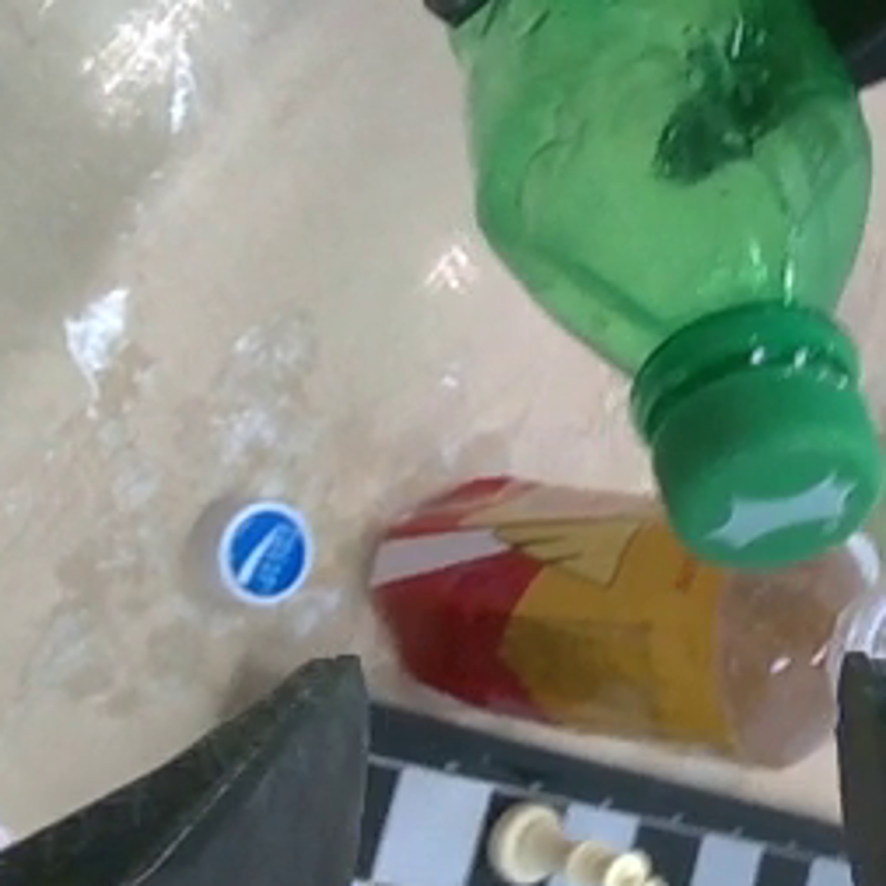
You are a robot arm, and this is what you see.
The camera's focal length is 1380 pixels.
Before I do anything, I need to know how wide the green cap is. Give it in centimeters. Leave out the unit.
3
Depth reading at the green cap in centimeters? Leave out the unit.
17
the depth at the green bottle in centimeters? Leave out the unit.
19
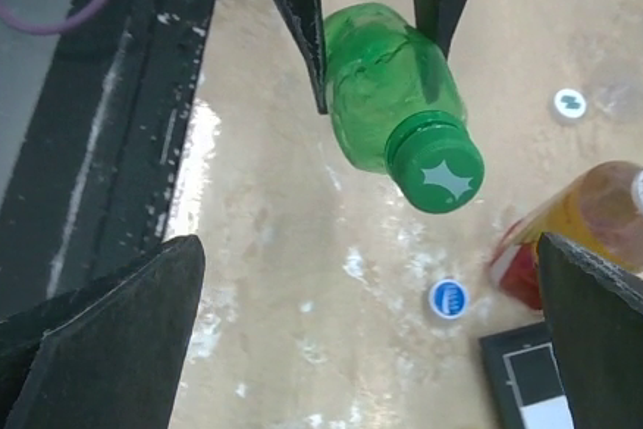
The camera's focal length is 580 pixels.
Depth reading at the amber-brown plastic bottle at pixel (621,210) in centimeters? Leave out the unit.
31
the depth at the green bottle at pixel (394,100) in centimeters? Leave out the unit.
22
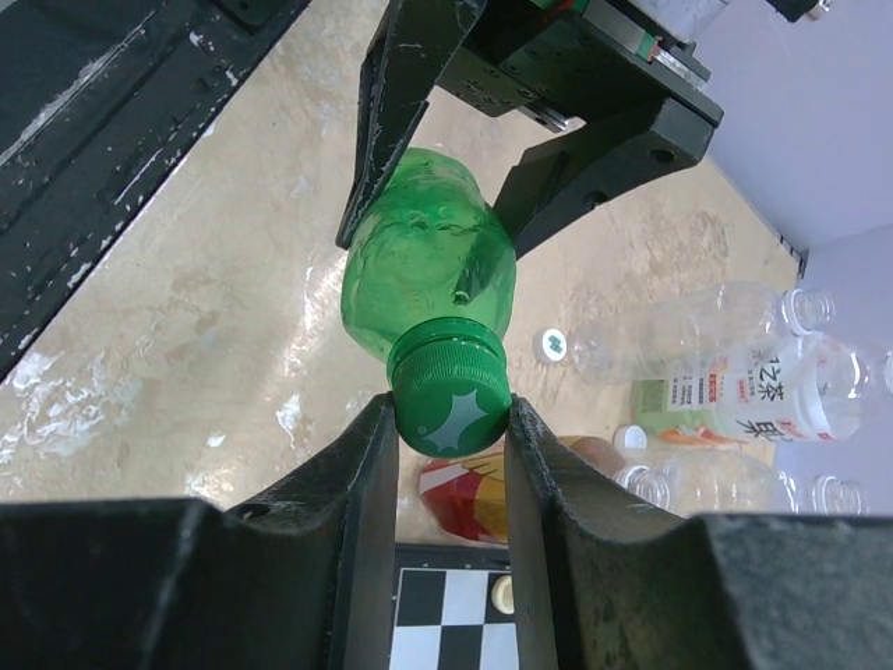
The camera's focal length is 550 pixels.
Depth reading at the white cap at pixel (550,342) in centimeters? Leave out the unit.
49
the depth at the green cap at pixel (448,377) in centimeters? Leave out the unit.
13
